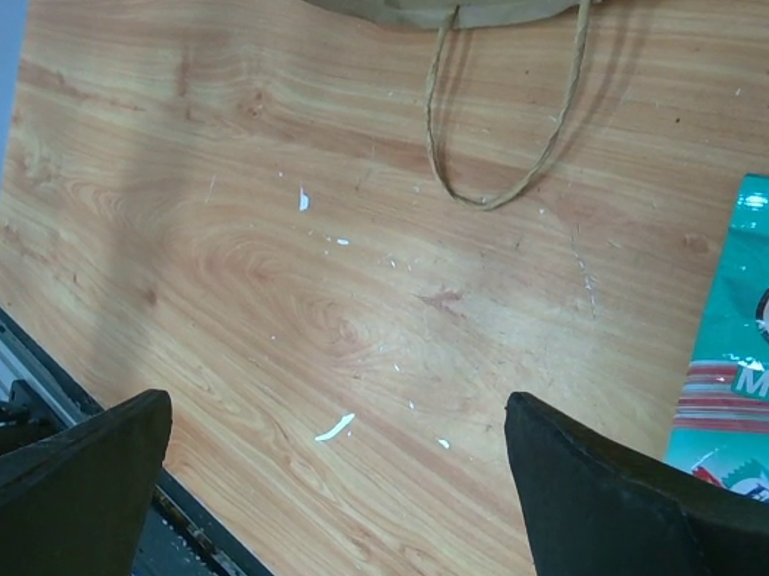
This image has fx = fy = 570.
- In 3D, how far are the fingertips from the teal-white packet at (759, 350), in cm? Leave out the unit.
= 14.6
